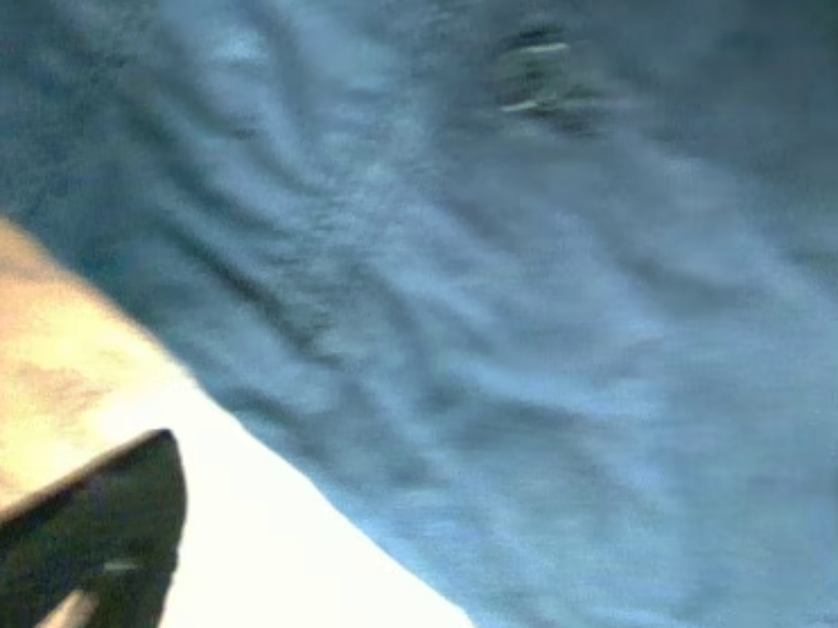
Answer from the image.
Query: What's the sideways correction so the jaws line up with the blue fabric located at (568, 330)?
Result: 1.3 centimeters right
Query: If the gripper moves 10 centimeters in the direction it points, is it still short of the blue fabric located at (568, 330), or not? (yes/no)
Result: no
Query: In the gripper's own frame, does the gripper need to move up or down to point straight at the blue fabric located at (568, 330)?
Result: down
